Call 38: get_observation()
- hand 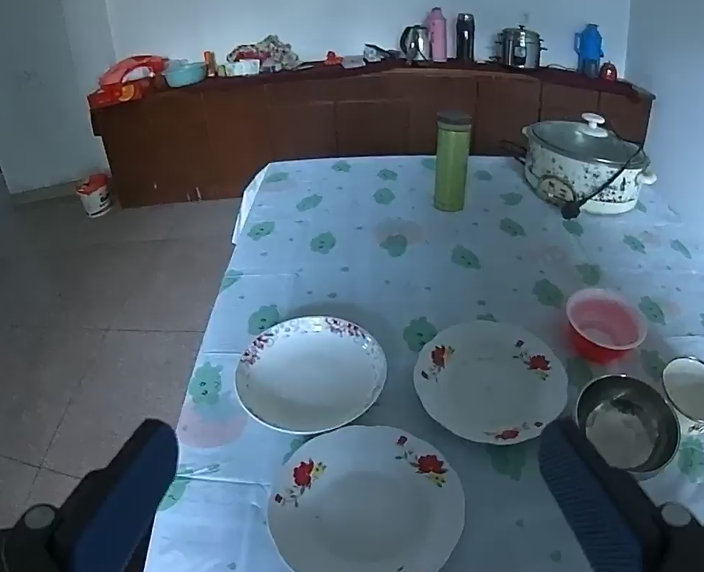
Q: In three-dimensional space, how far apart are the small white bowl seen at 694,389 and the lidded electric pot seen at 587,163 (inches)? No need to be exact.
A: 19
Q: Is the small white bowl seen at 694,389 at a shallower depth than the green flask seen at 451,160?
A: yes
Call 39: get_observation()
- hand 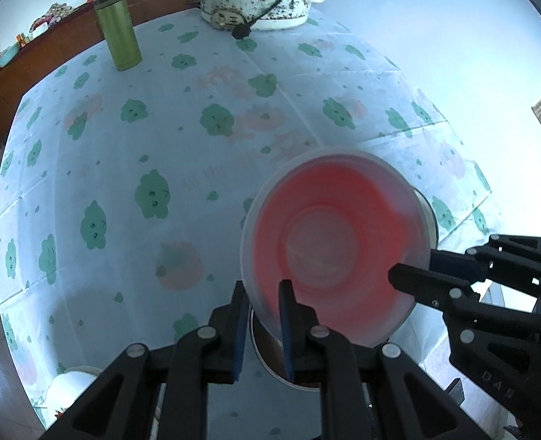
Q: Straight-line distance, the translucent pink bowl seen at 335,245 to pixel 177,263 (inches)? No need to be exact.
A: 6
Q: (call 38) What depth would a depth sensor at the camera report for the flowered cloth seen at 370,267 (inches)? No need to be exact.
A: 27
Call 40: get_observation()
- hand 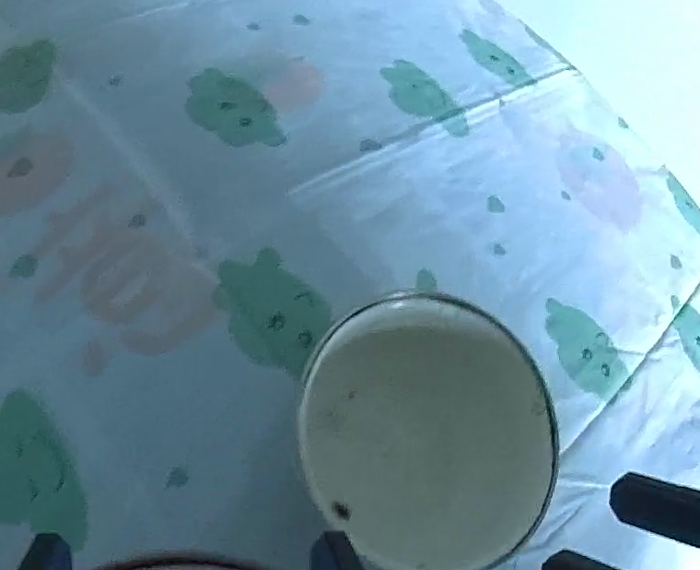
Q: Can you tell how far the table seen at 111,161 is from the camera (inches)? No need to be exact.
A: 10
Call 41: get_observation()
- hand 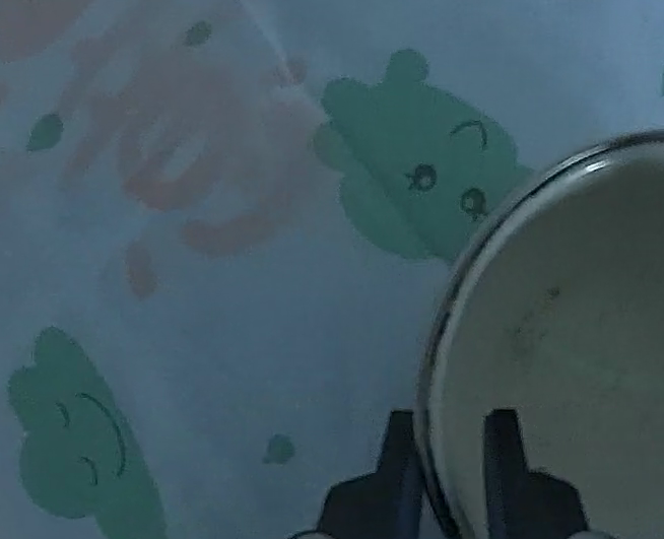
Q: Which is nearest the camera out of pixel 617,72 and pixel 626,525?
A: pixel 626,525
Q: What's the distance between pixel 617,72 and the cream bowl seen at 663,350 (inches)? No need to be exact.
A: 3
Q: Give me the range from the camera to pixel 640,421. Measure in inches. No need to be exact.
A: 5
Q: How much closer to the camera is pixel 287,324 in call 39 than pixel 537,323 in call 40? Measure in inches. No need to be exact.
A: 8
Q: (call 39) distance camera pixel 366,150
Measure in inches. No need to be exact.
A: 12
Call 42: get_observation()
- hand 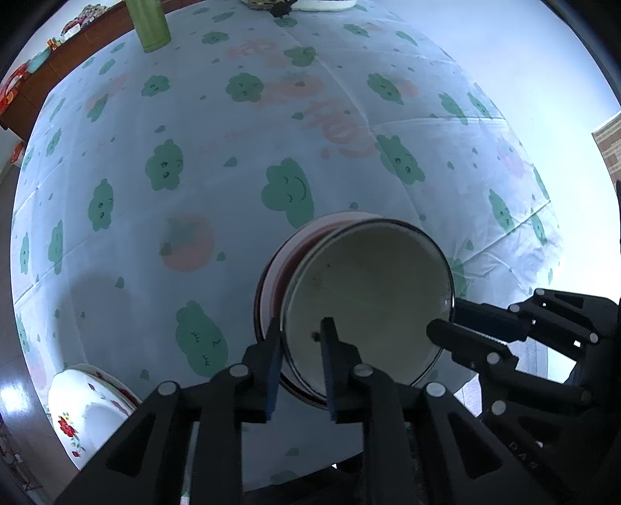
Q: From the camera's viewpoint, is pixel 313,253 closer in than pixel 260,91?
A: yes
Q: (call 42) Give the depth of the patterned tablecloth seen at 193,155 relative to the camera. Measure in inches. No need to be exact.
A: 8
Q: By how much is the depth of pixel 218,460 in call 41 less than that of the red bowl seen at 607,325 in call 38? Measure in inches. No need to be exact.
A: 15
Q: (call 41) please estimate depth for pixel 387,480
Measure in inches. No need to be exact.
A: 4
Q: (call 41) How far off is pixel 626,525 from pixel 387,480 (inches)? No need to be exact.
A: 3
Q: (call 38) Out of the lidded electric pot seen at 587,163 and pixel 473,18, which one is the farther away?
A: pixel 473,18
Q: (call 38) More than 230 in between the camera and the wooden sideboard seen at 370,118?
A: no
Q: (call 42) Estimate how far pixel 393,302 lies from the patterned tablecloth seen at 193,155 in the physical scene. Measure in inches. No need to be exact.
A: 9
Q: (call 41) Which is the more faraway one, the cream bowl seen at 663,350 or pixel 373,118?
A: pixel 373,118
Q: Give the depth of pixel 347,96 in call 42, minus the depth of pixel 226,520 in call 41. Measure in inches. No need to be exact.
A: 3
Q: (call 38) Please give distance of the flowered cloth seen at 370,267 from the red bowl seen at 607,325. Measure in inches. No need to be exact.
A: 15
